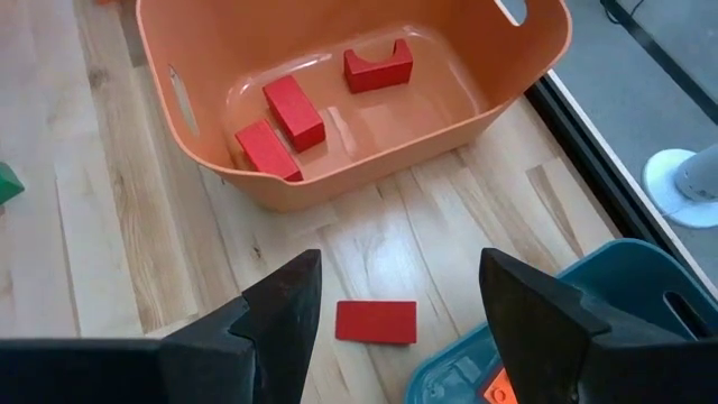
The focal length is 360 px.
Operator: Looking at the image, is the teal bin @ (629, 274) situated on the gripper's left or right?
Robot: Right
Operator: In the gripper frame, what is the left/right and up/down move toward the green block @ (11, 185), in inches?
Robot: Left: 12.3 in, down: 1.4 in
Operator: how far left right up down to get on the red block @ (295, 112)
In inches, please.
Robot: Left: 2.7 in, up: 0.8 in
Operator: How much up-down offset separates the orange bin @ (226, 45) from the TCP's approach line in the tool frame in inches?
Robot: Up: 3.0 in
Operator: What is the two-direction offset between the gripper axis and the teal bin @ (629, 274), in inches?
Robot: Right: 7.1 in, down: 3.1 in
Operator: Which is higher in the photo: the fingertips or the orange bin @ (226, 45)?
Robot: The orange bin @ (226, 45)
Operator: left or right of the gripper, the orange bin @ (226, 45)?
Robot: Left
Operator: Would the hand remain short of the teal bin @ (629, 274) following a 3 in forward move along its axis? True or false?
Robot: True
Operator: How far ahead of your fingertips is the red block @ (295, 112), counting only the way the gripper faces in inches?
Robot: 9.0 in
